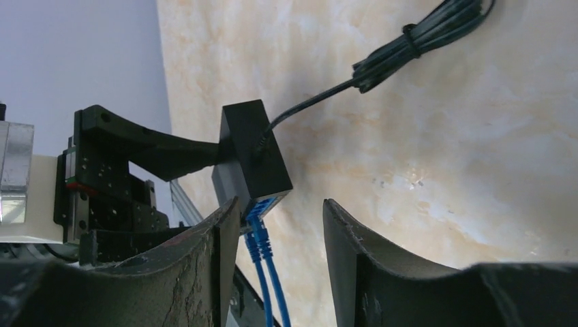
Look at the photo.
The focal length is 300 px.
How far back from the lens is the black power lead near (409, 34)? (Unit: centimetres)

13.7 centimetres, roughly.

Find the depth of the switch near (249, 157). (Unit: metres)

Looks like 0.186 metres.

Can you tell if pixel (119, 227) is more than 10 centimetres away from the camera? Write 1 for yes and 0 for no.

1

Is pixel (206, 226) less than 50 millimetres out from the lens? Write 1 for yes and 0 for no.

0

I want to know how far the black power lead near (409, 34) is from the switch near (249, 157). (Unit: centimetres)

The distance is about 11.0 centimetres.

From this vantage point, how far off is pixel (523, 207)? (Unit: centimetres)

Somewhere near 13.2 centimetres.

